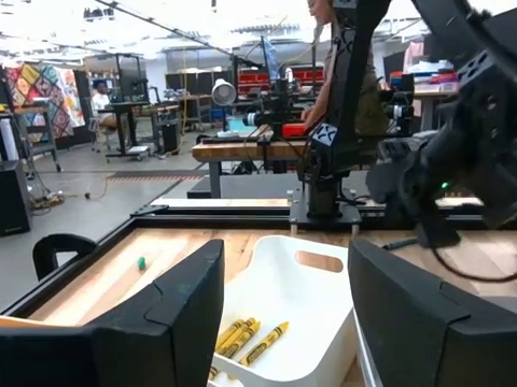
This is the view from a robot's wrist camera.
Would the hand remain short of the white bin near (282, 290) following a 10 centimeters forward move along its axis? Answer yes or no.
Yes
up or down, gripper frame, gripper line to the white bin near (282, 290), how far
Report lengths in centimeters.
down 18.8
